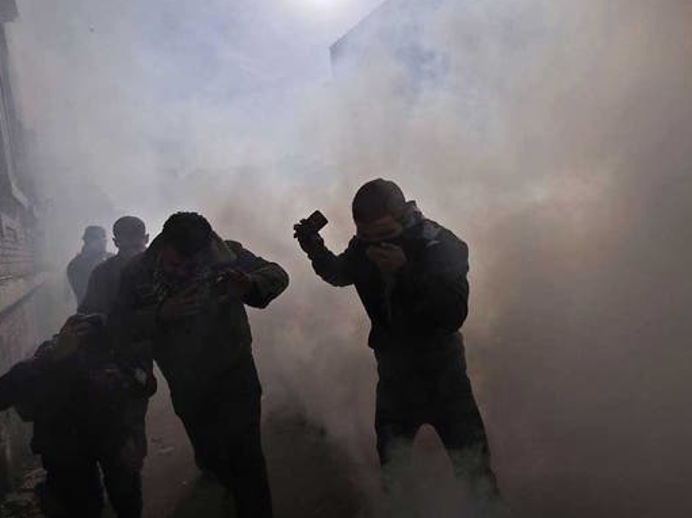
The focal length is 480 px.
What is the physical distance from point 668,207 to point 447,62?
3.58 m

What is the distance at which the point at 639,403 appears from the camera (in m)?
3.40

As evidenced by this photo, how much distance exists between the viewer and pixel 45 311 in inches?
377

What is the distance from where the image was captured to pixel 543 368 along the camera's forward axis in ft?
12.7

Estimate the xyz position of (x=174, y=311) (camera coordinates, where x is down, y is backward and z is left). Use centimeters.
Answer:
(26, -231, 83)

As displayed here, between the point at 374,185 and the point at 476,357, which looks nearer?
the point at 374,185

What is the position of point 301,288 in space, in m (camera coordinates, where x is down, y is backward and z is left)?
(0.40, -6.35, 0.59)

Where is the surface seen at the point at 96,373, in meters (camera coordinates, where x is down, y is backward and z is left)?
(0.64, -2.68, 1.38)

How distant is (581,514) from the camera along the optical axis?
258 cm

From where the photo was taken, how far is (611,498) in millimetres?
2656

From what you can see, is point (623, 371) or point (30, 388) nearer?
point (30, 388)

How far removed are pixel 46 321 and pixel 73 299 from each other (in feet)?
5.33

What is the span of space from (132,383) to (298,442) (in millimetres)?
1643

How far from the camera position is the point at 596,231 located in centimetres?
451

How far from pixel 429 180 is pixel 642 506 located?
451 cm

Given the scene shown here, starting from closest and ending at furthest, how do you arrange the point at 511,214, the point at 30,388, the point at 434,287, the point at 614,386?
the point at 434,287, the point at 30,388, the point at 614,386, the point at 511,214

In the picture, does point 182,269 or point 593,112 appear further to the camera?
point 593,112

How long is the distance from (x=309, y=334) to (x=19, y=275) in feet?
17.0

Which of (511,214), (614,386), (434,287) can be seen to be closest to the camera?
(434,287)

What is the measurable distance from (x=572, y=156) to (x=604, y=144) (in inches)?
13.6

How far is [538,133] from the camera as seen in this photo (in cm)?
543

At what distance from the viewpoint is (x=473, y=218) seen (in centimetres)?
540

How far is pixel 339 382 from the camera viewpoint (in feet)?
14.7
